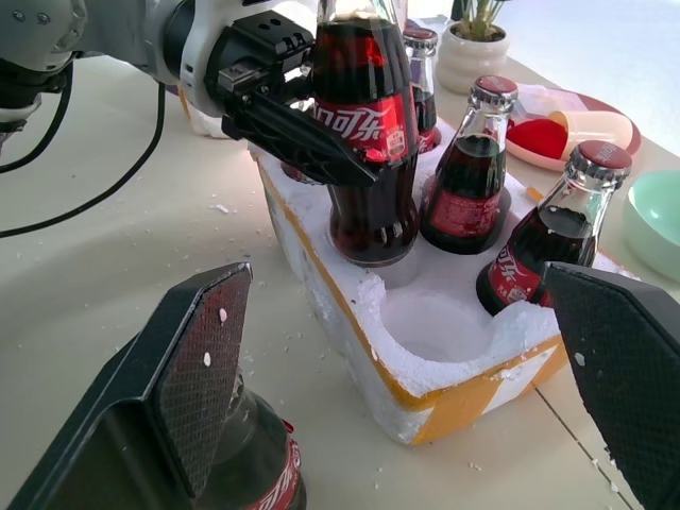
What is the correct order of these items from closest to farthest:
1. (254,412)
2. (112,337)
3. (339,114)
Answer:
(254,412) → (339,114) → (112,337)

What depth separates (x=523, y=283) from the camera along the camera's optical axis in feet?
0.814

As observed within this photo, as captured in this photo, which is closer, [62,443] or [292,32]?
[62,443]

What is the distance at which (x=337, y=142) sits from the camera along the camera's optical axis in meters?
0.200

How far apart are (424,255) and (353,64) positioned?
16.2 cm

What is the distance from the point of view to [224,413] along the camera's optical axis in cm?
8.2

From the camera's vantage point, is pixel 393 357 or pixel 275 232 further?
pixel 275 232

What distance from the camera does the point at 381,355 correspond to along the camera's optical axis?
0.220 m

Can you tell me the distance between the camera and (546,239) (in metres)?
0.233

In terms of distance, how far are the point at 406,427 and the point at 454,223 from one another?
141 mm

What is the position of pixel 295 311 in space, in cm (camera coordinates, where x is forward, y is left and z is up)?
(36.0, 3.3, -4.9)

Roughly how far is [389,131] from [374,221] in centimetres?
6.1

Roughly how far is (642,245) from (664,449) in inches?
15.96

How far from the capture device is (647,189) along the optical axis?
0.434 metres

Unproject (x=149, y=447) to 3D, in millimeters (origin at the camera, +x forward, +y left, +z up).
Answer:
(60, 27, -28)

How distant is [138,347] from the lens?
0.211ft

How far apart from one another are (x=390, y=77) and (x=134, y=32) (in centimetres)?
13.6

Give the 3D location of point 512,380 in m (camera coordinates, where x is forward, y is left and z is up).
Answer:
(0.254, -0.109, -0.077)

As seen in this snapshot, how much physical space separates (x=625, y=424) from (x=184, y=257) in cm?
38.6

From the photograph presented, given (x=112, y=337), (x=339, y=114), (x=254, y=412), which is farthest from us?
(x=112, y=337)

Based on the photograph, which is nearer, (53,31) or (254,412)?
(254,412)

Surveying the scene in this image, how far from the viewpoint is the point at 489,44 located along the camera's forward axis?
2.022 feet

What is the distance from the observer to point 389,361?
0.218 meters
